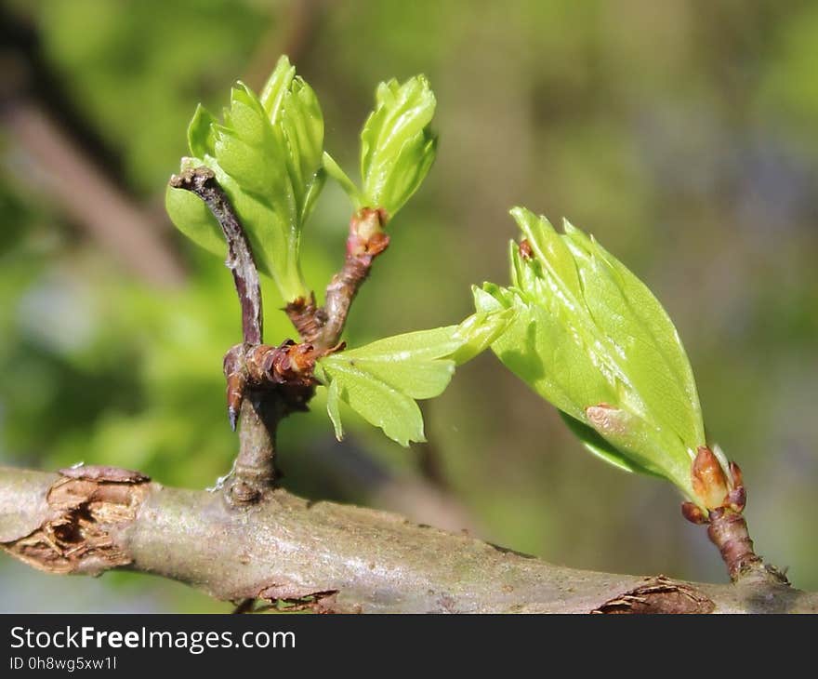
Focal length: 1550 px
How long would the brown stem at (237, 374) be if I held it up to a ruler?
It's about 2.1 cm long.
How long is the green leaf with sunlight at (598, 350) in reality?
It's about 2.1 cm long.
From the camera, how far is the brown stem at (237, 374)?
9.6 cm or so.
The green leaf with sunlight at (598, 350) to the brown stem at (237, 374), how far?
Around 2.2 cm, point to point.
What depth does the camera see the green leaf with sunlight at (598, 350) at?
The depth is 9.6 cm.
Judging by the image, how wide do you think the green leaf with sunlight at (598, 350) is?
0.9 cm or so.
